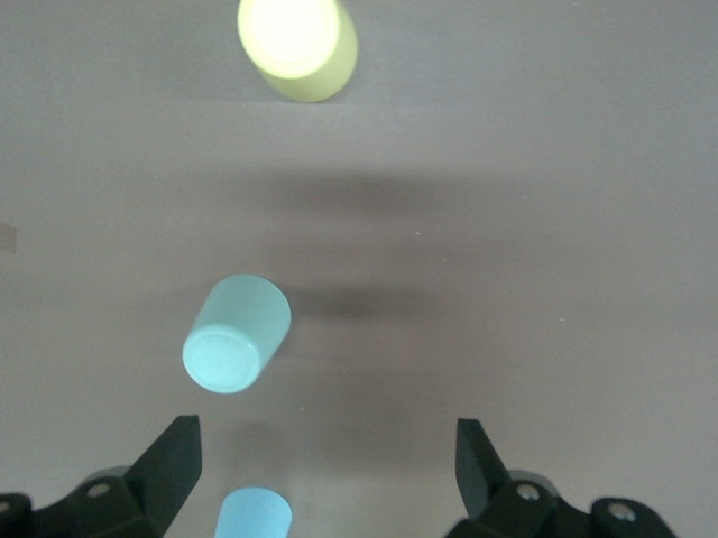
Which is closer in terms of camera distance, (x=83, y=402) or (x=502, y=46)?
(x=502, y=46)

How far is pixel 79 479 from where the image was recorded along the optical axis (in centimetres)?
44.6

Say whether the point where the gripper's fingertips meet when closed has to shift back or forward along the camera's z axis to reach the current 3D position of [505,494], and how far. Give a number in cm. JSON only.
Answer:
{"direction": "back", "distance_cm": 5.9}

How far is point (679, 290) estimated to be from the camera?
379 mm

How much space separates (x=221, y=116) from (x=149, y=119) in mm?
56

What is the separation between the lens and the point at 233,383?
31.4cm

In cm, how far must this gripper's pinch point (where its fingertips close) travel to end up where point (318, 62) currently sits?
19.8

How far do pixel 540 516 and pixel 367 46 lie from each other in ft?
1.026

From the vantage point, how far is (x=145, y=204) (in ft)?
1.160

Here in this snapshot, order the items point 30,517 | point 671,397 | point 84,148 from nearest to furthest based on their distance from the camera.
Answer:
point 30,517 < point 84,148 < point 671,397

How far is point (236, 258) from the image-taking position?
0.369m

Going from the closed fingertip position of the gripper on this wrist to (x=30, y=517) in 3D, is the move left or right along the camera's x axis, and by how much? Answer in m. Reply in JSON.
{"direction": "left", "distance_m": 0.068}

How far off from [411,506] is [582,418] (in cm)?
19.9

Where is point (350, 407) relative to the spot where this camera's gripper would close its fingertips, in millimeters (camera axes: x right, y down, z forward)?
(0, 72, 254)

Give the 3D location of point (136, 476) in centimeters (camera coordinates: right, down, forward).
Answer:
(-6.0, 5.5, 11.4)

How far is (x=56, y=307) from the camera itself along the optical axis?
38.3 cm

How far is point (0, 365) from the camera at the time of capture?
402 mm

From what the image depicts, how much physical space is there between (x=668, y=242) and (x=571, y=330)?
0.108 metres

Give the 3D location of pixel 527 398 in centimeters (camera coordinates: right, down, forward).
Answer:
(15.9, 12.3, 41.5)

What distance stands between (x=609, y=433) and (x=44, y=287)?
54.8cm

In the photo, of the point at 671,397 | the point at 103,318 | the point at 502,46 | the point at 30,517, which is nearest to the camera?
the point at 30,517

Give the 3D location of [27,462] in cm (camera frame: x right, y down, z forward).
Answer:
(-34.1, 19.6, 43.9)

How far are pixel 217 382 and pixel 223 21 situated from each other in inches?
10.29

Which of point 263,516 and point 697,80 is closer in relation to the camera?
point 697,80

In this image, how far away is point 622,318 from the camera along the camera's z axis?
38.8 cm

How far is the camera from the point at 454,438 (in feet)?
1.410
